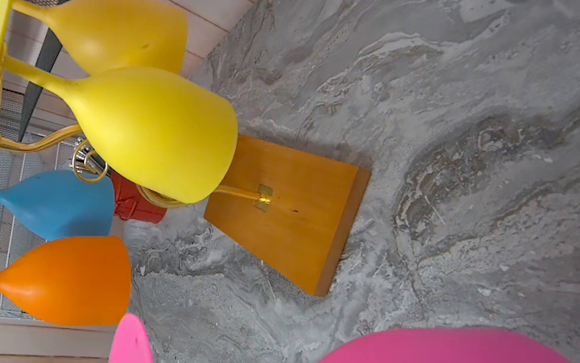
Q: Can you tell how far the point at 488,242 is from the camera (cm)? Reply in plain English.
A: About 33.2 cm.
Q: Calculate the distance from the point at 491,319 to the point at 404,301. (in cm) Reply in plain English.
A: Just about 5.8 cm.
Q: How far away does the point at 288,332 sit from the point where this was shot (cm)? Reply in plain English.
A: Looks like 43.1 cm.
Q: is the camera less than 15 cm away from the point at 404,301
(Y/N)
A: N
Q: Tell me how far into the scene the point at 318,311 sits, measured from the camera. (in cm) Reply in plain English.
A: Somewhere near 41.3 cm.
